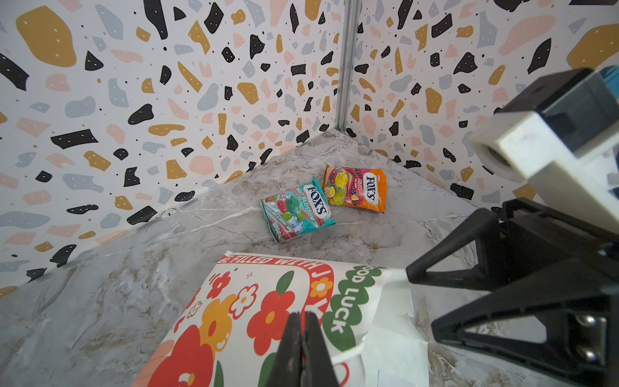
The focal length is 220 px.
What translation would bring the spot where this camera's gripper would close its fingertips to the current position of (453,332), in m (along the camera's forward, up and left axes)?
(0.040, -0.023, -0.093)

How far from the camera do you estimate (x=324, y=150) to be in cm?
68.7

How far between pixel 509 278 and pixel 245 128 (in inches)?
22.77

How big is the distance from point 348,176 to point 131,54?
47.8 cm

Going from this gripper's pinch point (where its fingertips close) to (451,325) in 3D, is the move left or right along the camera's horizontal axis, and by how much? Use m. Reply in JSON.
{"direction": "right", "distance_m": 0.090}

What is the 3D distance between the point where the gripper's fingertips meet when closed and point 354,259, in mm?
365

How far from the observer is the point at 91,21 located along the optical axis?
0.32 m

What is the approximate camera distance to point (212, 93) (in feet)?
1.59

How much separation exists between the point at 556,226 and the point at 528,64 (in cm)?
47.1

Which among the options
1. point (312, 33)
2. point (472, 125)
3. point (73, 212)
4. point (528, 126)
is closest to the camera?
point (528, 126)

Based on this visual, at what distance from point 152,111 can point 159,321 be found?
36.8cm

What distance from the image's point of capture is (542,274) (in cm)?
11.5

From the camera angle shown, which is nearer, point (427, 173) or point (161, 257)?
point (161, 257)

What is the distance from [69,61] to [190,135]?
201mm

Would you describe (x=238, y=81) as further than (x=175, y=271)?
Yes

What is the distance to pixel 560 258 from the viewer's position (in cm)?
12.2

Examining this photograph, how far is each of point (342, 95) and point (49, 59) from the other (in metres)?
0.66

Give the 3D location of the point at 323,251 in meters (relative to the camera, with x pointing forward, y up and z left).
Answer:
(0.455, -0.092, -0.037)

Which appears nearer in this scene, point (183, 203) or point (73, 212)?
point (73, 212)

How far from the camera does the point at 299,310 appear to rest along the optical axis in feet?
0.41

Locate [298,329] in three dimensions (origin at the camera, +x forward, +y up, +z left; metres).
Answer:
(0.082, -0.044, 0.003)

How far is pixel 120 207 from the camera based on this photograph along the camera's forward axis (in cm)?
47.9

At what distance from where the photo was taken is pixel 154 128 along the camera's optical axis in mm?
445

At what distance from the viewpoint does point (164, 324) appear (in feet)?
1.20

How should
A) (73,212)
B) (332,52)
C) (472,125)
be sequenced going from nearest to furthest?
(73,212) < (472,125) < (332,52)

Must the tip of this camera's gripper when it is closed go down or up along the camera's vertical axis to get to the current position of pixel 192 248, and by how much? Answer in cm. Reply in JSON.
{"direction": "down", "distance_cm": 3.6}

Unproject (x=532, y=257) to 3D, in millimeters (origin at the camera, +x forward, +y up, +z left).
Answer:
(143, -32, -151)
